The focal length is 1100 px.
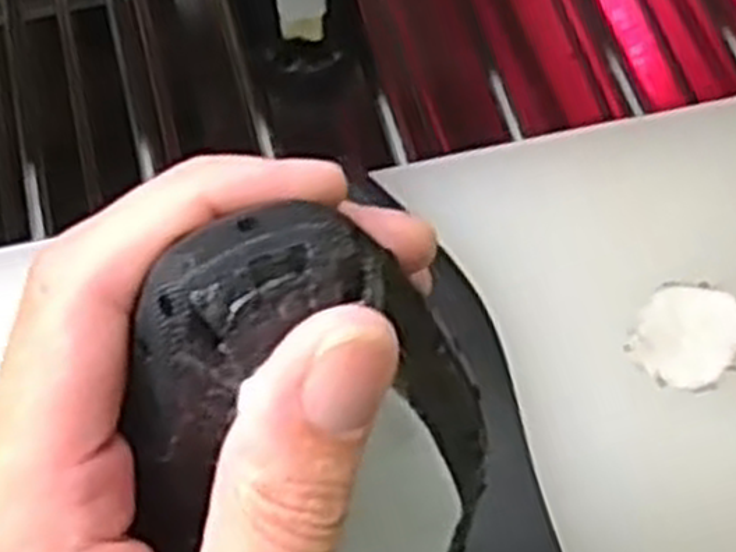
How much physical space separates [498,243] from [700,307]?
0.086 metres

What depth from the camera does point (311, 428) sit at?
0.604 ft

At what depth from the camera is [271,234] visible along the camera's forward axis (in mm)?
186

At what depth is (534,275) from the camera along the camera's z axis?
48.5cm

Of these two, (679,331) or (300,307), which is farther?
(679,331)

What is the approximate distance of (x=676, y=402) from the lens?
464mm

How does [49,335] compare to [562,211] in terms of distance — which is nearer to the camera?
[49,335]

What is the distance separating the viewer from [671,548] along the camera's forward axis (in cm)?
43.7

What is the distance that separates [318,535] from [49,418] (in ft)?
0.163

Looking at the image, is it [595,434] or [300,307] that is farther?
[595,434]

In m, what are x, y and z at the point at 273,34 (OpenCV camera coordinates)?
(-0.049, -0.127, 0.574)

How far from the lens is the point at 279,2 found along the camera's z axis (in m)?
0.572

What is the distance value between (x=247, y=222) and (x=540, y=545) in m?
0.283

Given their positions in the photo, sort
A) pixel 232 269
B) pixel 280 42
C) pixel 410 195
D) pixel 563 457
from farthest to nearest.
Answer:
1. pixel 280 42
2. pixel 410 195
3. pixel 563 457
4. pixel 232 269

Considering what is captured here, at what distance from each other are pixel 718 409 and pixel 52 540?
34.0 centimetres

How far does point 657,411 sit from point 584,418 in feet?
0.097

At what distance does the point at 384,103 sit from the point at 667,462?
24.5 centimetres

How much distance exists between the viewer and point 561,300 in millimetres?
481

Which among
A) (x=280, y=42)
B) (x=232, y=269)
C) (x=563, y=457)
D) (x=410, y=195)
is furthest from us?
(x=280, y=42)

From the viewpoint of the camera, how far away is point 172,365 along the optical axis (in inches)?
7.37

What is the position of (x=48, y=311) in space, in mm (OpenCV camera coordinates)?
(-55, 6, 184)

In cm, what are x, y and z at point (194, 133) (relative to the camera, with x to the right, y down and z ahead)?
(-13.3, -11.0, 83.2)

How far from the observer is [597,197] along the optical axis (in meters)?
0.509
